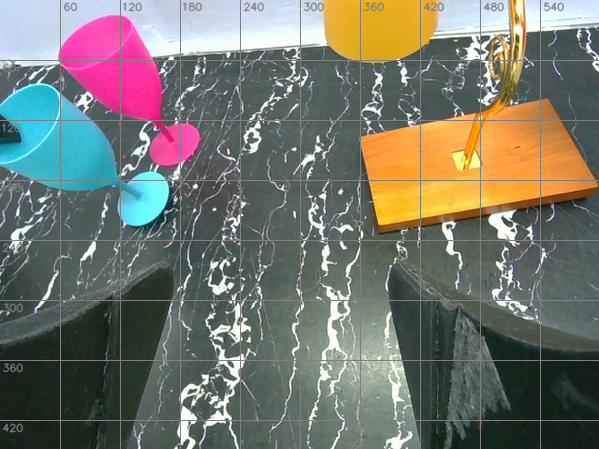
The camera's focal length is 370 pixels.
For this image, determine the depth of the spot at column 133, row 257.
About 44 cm.
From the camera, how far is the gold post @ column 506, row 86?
It's 27 cm away.
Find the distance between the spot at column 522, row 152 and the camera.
I'd estimate 38 cm.
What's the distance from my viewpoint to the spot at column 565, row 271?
About 34 cm from the camera.
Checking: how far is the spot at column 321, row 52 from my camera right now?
That's 54 cm.
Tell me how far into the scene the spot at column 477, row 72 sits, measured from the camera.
Approximately 47 cm.
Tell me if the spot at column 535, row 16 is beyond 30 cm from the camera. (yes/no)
yes
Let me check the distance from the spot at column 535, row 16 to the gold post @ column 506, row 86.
Close to 33 cm.
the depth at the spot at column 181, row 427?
It's roughly 34 cm from the lens.
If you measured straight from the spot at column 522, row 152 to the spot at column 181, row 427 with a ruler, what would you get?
It comes to 44 cm.
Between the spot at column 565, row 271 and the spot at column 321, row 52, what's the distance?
Straight line: 42 cm.
